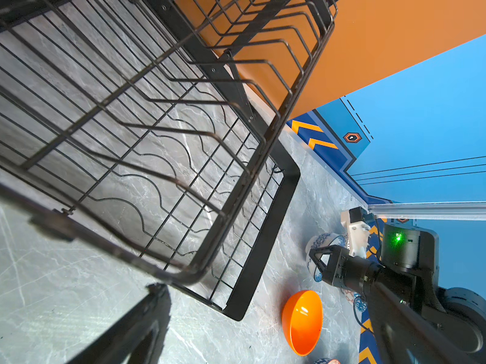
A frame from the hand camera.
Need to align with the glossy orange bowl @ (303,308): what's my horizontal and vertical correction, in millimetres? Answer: 77 mm right, then 363 mm down.
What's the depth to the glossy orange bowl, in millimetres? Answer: 461 mm.
